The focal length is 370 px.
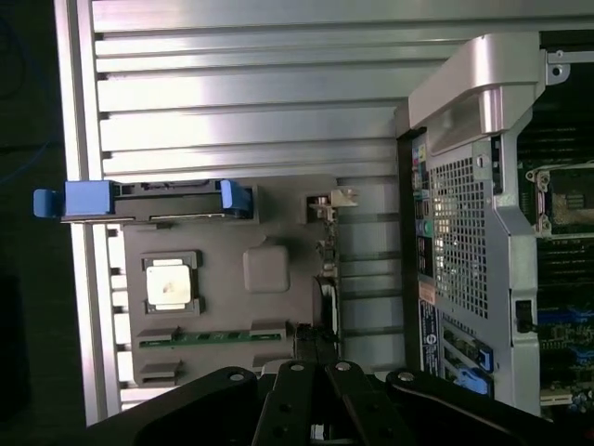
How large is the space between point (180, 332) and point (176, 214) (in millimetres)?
194

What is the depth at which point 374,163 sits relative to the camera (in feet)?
1.24

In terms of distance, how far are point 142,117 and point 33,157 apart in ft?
3.50

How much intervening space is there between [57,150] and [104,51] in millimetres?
992

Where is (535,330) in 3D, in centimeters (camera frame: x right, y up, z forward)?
(13.8, -5.9, 20.8)

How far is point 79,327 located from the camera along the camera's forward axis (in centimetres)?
37.5

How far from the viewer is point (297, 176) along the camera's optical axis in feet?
1.22

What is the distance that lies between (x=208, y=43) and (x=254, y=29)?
0.05m

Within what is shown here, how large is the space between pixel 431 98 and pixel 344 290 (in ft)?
0.66

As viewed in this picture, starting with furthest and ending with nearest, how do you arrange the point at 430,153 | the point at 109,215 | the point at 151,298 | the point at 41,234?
the point at 41,234 → the point at 151,298 → the point at 430,153 → the point at 109,215

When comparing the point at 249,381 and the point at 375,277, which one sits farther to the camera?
the point at 375,277

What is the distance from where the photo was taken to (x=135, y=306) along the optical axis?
1.206ft

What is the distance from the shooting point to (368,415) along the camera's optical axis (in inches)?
3.12

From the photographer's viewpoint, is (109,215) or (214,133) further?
(214,133)

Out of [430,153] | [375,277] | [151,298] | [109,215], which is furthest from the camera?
[375,277]

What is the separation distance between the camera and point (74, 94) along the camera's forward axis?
0.37 m

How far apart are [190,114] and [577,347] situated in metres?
0.46

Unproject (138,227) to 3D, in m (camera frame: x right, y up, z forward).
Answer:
(-0.144, 0.000, 0.334)

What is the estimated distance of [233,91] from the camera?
373 mm

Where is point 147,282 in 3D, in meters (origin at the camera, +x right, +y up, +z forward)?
(-0.149, -0.055, 0.364)

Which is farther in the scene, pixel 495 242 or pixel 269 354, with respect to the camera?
pixel 269 354

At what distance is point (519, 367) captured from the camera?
21.7 cm

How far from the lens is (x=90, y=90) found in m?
0.37
